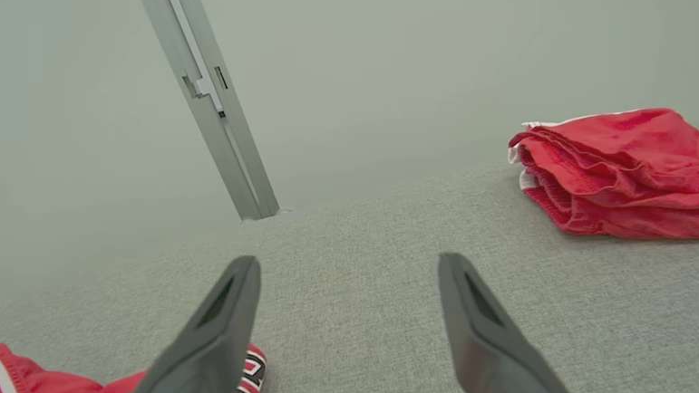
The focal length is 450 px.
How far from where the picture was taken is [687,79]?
2.432ft

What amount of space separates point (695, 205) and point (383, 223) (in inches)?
8.70

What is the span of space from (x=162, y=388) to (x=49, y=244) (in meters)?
0.94

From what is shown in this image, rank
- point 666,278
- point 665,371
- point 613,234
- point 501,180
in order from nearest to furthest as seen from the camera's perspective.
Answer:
1. point 665,371
2. point 666,278
3. point 613,234
4. point 501,180

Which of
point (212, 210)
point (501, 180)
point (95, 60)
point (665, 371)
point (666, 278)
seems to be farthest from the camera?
point (212, 210)

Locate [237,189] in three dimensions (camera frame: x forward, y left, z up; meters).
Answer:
(0.800, 0.202, 0.011)

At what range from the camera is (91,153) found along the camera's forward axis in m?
0.76

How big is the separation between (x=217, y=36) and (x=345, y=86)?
210 mm

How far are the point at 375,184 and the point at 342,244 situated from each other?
425mm

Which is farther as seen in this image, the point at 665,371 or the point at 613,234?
the point at 613,234

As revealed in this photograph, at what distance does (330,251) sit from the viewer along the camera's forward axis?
14.86 inches

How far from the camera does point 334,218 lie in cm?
44.1

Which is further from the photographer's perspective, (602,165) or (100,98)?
(100,98)

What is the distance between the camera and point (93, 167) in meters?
0.77

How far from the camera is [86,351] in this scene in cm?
33.3

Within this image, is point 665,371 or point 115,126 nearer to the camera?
point 665,371

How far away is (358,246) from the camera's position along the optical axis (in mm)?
371

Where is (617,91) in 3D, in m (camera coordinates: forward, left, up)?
(0.746, -0.430, 0.169)

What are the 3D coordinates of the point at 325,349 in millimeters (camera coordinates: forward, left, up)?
(272, 15, -96)

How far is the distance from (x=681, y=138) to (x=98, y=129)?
2.583ft

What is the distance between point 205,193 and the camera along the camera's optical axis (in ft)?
2.62

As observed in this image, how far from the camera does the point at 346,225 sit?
41.5 centimetres

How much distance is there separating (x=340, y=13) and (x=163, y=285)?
1.571 feet
